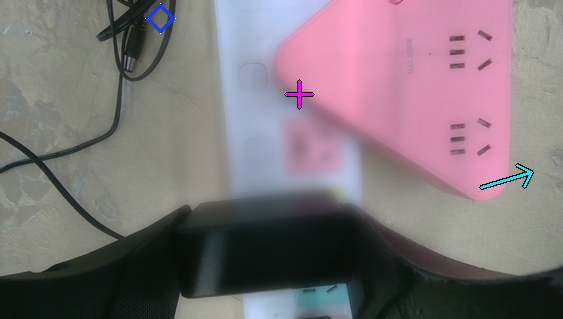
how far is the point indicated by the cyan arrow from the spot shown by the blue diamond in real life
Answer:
27.9 centimeters.
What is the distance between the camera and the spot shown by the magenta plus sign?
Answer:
13.4 centimeters.
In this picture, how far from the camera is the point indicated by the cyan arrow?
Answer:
20.4 centimeters.
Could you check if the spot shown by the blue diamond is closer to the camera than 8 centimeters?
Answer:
Nope.
